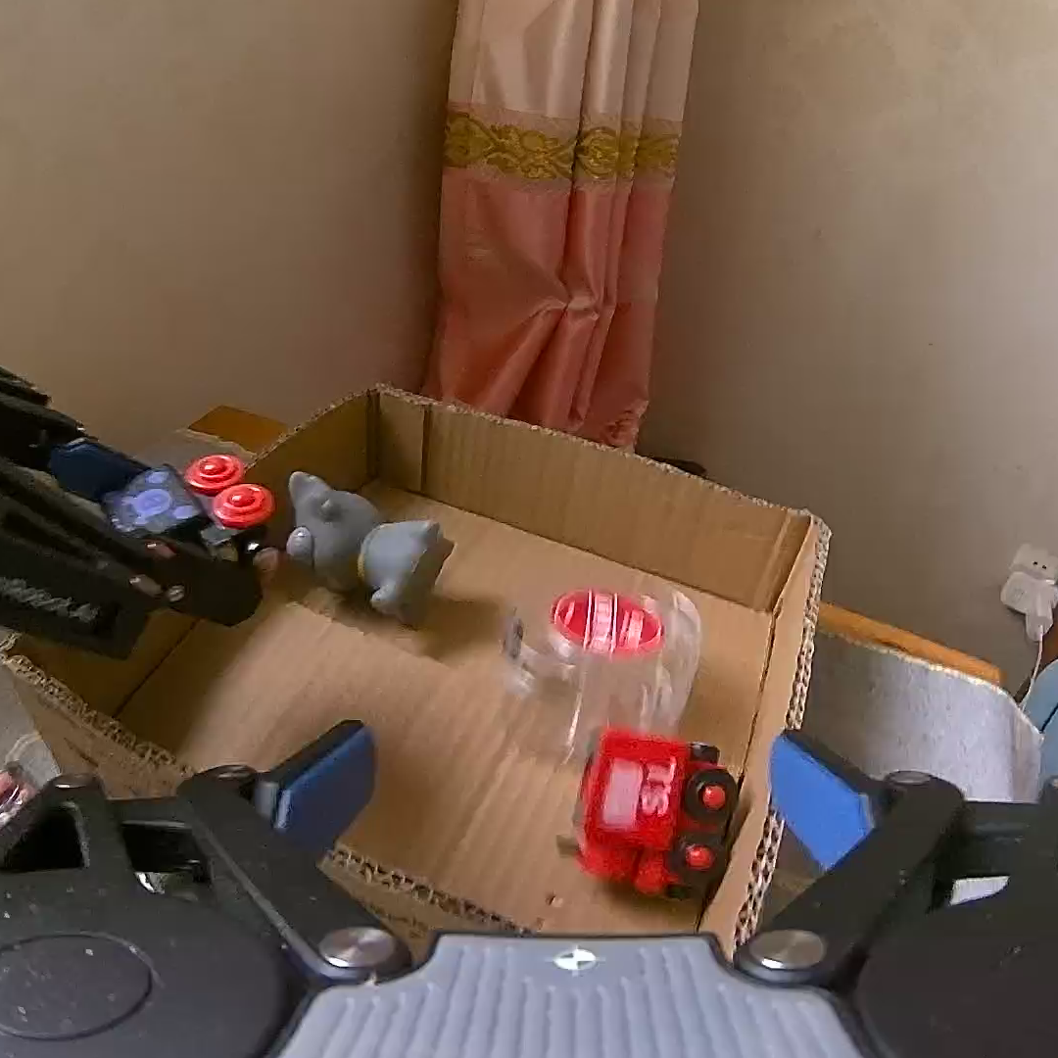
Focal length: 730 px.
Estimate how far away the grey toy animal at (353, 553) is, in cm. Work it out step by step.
Real size ≈ 4.0 cm
Endpoints: (337, 591), (373, 507)
Apparent size = sqrt((373 - 337)^2 + (591 - 507)^2) = 91 px
Distance from the camera = focal length * real size / apparent size = 730 * 4.0 / 91 = 32.1 cm
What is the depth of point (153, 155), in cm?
38.1
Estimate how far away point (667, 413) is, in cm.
106.3
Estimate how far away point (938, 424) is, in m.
0.903
